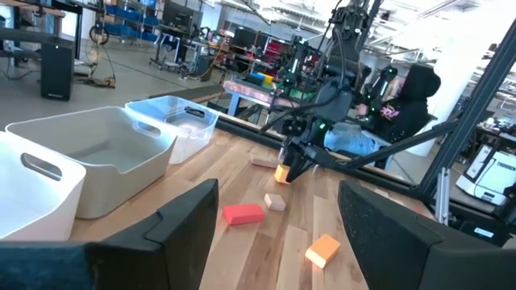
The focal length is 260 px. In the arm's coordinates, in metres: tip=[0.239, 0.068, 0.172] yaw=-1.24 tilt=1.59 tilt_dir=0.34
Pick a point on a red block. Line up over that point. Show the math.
Red block: pixel (240, 213)
Where the gripper would land: below the image
Error right in the image ~ 0.008 m
Error up in the image ~ 0.242 m
Image right, in the arm's axes = (cos(yaw), sin(yaw)) = (cos(-1.24), sin(-1.24)) = (0.325, -0.946)
Image up, in the arm's axes = (-sin(yaw), cos(yaw)) = (0.946, 0.325)
Move = error right * image right + error up * image up = 0.008 * (0.325, -0.946) + 0.242 * (0.946, 0.325) = (0.232, 0.071) m
New position = tip + move = (0.239, 0.068) + (0.232, 0.071) = (0.471, 0.139) m
Length of the move = sqrt(0.232**2 + 0.071**2) = 0.243 m
Lined up to begin with (within 0.02 m)? 0.243 >= 0.02, so no
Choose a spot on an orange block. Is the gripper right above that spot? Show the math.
Orange block: pixel (321, 250)
Where the gripper would land: below the image
Error right in the image ~ 0.130 m
Error up in the image ~ 0.204 m
Image right, in the arm's axes = (cos(yaw), sin(yaw)) = (cos(-1.24), sin(-1.24)) = (0.325, -0.946)
Image up, in the arm's axes = (-sin(yaw), cos(yaw)) = (0.946, 0.325)
Move = error right * image right + error up * image up = 0.130 * (0.325, -0.946) + 0.204 * (0.946, 0.325) = (0.235, -0.057) m
New position = tip + move = (0.239, 0.068) + (0.235, -0.057) = (0.474, 0.011) m
Length of the move = sqrt(0.235**2 + (-0.057)**2) = 0.242 m
Lined up (within 0.02 m)? 0.242 >= 0.02, so no
